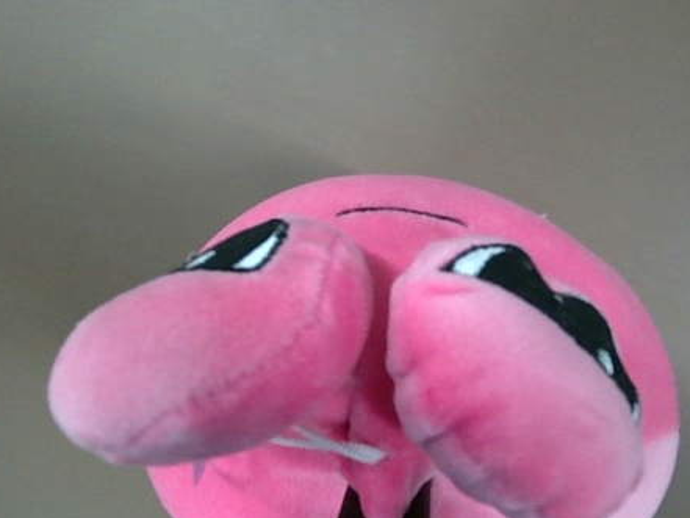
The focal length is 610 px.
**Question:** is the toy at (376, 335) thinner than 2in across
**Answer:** no

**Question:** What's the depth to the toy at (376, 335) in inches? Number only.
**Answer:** 5.1

